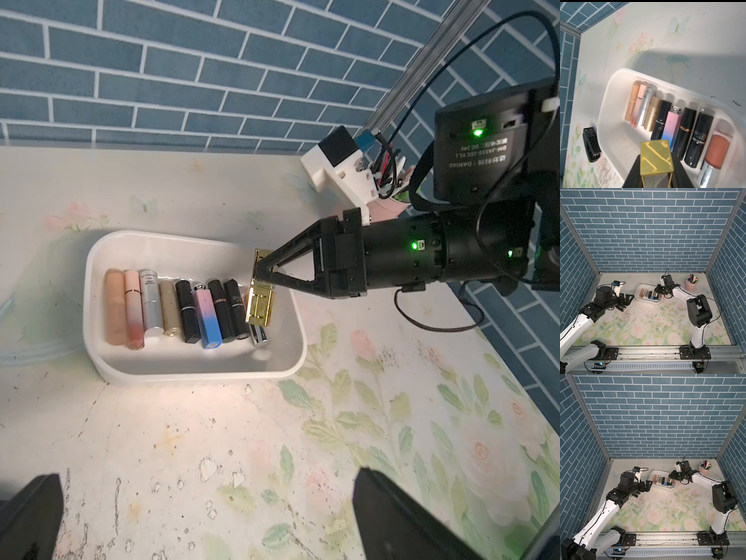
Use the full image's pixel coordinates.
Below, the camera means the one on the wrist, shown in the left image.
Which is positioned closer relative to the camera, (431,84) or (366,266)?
(366,266)

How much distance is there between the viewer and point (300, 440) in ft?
1.259

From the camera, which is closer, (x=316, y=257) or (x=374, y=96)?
(x=316, y=257)

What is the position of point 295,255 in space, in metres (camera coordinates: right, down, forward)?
(0.010, -0.020, 0.305)

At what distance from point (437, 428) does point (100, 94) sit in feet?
2.229

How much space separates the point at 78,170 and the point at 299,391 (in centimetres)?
42.7

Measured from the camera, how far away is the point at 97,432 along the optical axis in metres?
0.267

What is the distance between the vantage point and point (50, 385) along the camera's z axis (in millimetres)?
264

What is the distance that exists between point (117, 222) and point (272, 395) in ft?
0.985

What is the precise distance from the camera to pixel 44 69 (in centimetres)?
36.6

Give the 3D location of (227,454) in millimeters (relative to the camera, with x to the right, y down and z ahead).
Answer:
(-58, 177, 328)

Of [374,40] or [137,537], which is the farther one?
[374,40]

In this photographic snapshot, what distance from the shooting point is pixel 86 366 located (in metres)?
0.291

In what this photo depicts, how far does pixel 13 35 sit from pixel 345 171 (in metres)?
0.409

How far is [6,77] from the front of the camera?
347 mm

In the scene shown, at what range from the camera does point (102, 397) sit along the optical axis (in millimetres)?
284

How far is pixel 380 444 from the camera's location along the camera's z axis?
0.446 m
